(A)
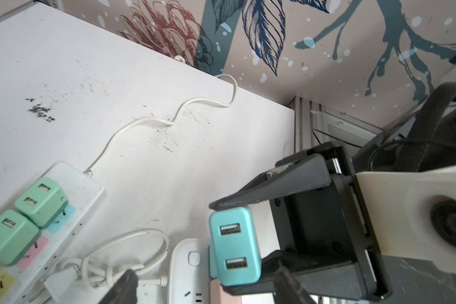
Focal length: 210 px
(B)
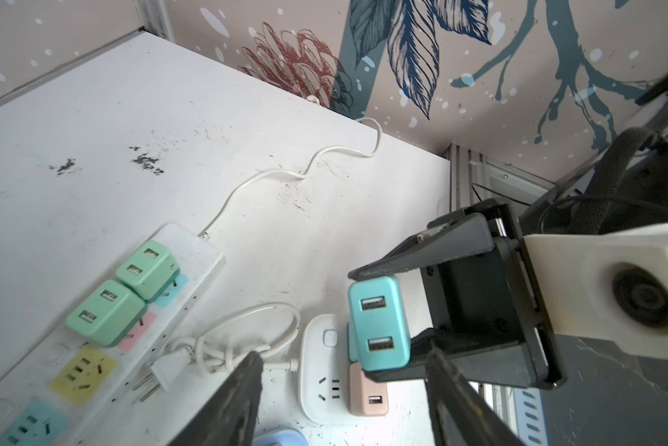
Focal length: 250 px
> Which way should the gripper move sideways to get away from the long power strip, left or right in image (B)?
right
